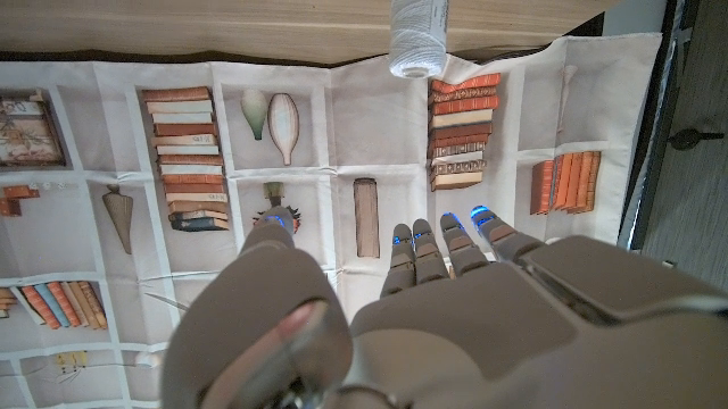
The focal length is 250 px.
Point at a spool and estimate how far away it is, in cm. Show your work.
Location: (420, 35)
Opposite edges: (390, 39), (446, 39)
Size in the image = 446 − 390 = 56 px
Actual size ≈ 4.7 cm
Depth = focal length × actual size / size in the image = 250 × 4.7 / 56 = 21.0 cm
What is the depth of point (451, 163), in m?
0.517
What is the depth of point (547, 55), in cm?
45.1
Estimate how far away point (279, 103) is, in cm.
49.3
